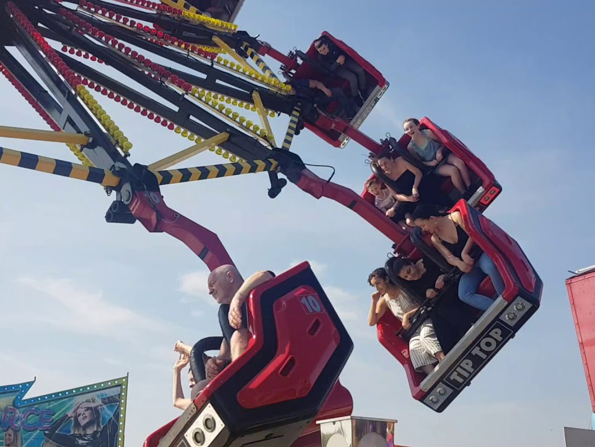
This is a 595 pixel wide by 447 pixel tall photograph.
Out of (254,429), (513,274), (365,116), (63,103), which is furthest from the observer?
(365,116)

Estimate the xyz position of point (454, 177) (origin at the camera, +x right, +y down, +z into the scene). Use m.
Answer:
(1.42, -0.42, 6.90)

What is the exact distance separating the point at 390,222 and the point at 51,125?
3.40 m

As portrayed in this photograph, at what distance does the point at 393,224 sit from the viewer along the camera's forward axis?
23.0 feet

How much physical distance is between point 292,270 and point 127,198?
8.28 feet

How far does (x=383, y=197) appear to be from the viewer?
732cm

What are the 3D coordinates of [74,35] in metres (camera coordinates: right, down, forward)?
(-2.27, -1.91, 7.61)

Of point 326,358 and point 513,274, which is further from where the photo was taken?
point 513,274

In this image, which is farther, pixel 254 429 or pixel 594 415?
pixel 594 415

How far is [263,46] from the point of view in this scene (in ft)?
29.5

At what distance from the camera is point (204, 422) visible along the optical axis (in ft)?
11.8

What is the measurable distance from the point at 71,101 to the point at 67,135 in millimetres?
516

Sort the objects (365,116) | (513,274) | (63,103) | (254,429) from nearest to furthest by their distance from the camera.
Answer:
(254,429), (513,274), (63,103), (365,116)

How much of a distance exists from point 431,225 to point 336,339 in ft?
8.15

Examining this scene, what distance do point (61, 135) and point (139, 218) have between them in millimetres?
961

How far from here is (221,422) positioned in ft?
11.5

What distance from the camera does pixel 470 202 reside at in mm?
6847

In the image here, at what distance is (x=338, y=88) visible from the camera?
885 cm

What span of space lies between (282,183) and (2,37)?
3117mm

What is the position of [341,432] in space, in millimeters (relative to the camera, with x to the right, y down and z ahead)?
(214, 1024, 3729)

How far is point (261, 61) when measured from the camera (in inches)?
345

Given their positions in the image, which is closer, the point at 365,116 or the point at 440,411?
the point at 440,411

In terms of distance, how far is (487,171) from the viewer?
273 inches
